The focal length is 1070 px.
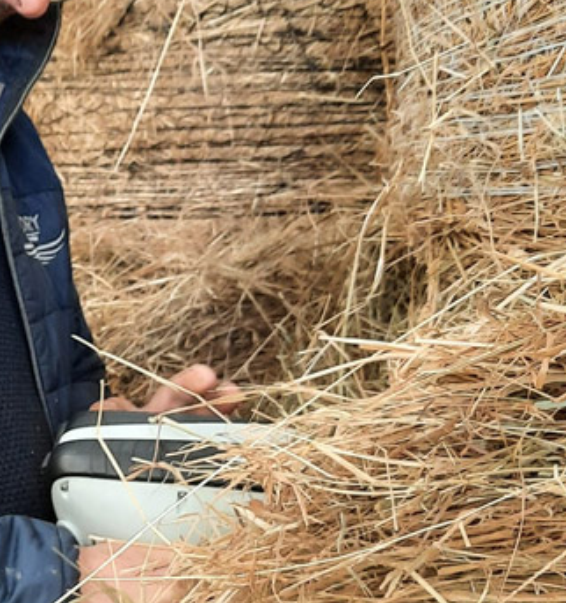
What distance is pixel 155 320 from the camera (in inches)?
60.7

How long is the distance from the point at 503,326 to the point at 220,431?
0.71 ft

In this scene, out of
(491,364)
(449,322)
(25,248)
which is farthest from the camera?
(25,248)

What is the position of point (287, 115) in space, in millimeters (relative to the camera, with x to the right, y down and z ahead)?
(3, -265, 1539)

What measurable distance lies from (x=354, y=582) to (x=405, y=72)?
24.2 inches

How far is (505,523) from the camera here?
56 cm

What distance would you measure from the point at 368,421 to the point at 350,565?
0.25 ft

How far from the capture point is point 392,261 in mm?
1151

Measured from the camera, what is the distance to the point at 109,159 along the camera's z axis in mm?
1673

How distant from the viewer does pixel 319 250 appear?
150 centimetres

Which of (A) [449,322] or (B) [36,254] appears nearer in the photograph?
(A) [449,322]

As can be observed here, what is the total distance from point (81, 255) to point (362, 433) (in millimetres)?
1156

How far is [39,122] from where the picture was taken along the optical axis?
67.9 inches

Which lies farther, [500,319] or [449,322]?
[449,322]

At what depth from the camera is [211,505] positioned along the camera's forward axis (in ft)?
2.08

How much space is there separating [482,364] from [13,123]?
68 centimetres

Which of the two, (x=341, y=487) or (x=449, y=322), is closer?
(x=341, y=487)

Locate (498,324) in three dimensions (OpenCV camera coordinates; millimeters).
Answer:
(112, 12, 592)

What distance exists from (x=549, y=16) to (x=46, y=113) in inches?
42.4

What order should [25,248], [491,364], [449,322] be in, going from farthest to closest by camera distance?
[25,248] → [449,322] → [491,364]

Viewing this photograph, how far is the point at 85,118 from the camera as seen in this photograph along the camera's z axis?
5.47ft

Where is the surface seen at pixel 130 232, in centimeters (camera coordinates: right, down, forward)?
(-24, -11, 165)

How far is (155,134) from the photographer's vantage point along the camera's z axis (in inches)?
63.5
